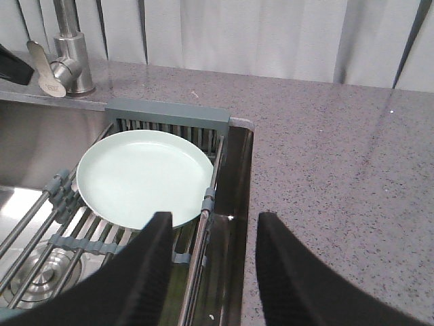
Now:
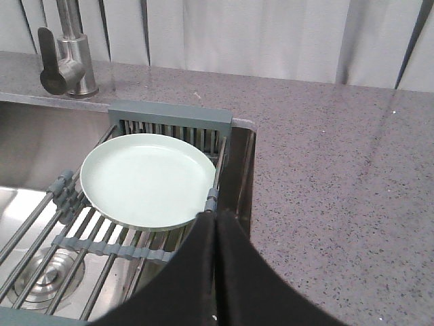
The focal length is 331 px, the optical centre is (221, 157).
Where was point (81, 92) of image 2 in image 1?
[78, 91]
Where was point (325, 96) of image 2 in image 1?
[323, 96]
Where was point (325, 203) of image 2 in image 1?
[322, 202]
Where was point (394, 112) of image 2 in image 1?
[391, 111]
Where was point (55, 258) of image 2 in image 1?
[51, 257]
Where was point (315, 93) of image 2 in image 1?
[313, 92]
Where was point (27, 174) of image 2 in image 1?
[23, 173]
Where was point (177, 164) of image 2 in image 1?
[174, 163]
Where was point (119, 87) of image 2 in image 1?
[116, 86]
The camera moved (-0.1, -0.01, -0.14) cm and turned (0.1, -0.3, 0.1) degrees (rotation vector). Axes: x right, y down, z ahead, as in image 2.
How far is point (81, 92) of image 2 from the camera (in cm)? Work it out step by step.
Same point in image 1: (78, 91)
Lens distortion: small
Corrected for the turn = (78, 91) rotated by (-0.1, 0.3, -0.1) degrees = (80, 92)
Parallax in x = 80 − 81 = -1 px, too small to triangulate
Estimated depth ≈ 54.0 cm
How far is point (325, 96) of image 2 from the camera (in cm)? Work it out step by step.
Same point in image 1: (323, 96)
Lens distortion: small
Corrected for the turn = (323, 96) rotated by (-0.1, 0.3, -0.1) degrees = (325, 96)
Parallax in x = 325 − 325 = 0 px, too small to triangulate
Estimated depth ≈ 58.8 cm
